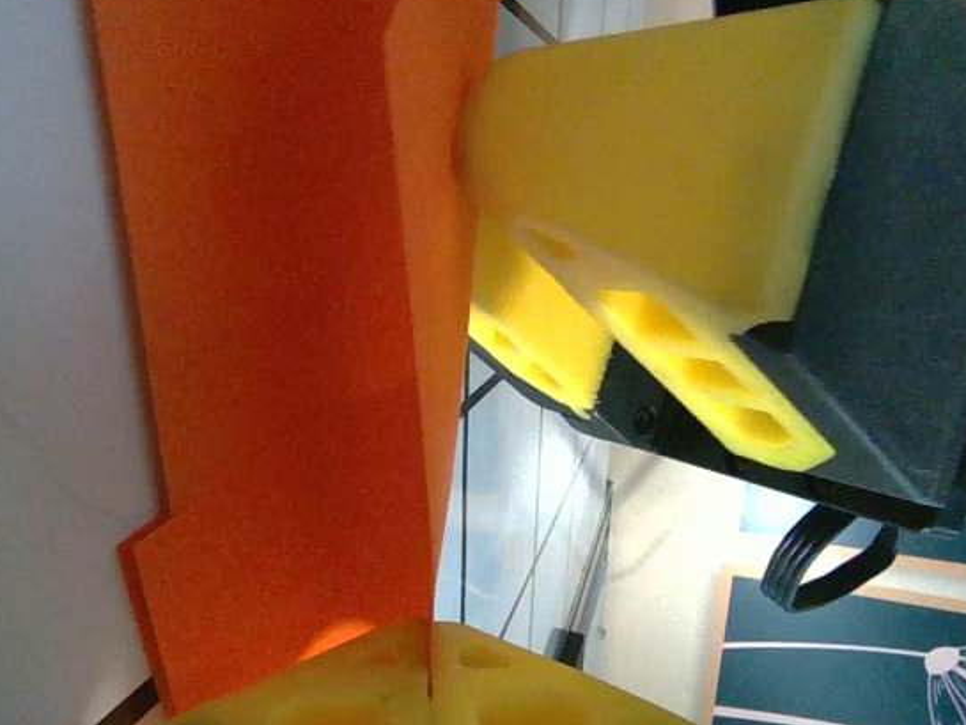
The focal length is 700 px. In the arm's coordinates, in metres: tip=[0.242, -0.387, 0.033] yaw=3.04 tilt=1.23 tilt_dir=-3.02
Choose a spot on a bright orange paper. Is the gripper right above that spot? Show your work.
Bright orange paper: pixel (284, 107)
Going straight down, the gripper lands at: (337, 640)
Offset right in the image ≈ -0.009 m
Offset up in the image ≈ 0.068 m
Image right, in the arm's axes = (cos(yaw), sin(yaw)) = (cos(3.04), sin(3.04)) = (-0.995, 0.101)
Image up, in the arm's axes = (-sin(yaw), cos(yaw)) = (-0.101, -0.995)
Move = offset right * image right + offset up * image up = -0.009 * (-0.995, 0.101) + 0.068 * (-0.101, -0.995) = (0.002, -0.069) m
New position = tip + move = (0.242, -0.387) + (0.002, -0.069) = (0.244, -0.456) m
Length of the move = sqrt(0.002^2 + (-0.069)^2) = 0.069 m
Lined up (within 0.02 m)? 0.069 >= 0.02, so no
